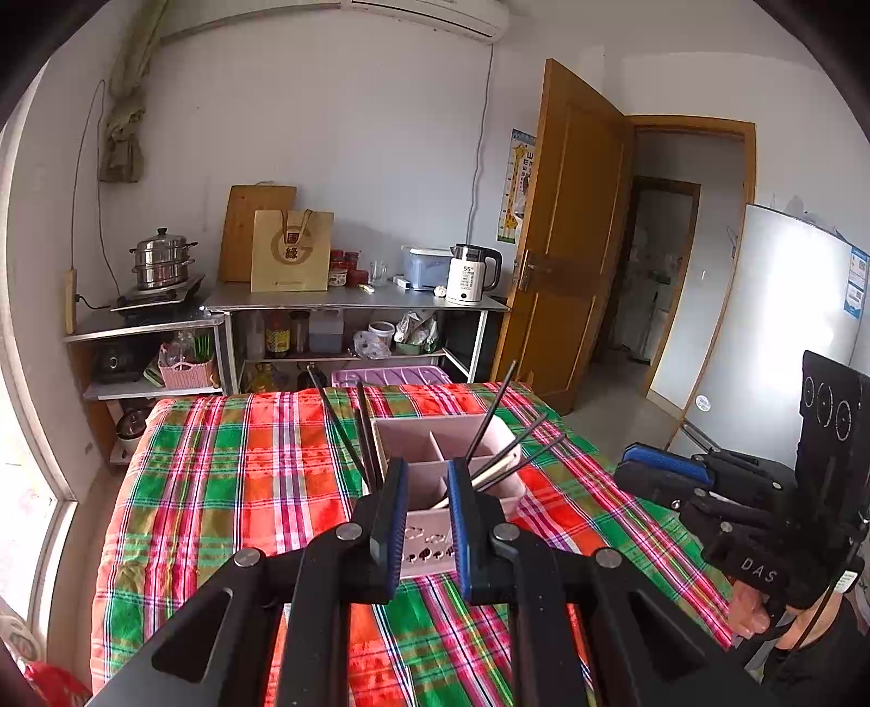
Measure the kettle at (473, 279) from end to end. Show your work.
Physical span ≈ 23.3 cm
Edges: (471, 303), (477, 245)
Span in pixels = √((477 - 471)² + (303 - 245)²) = 58 px
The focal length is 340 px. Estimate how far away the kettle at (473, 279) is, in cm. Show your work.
Distance = focal length · physical span / span in pixels = 340 · 23.3 / 58 = 136.6 cm
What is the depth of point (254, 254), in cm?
105.1
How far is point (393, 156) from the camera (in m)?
1.308
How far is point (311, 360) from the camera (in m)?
1.460
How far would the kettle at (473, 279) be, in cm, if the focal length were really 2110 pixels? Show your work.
Distance = focal length · physical span / span in pixels = 2110 · 23.3 / 58 = 847.6 cm
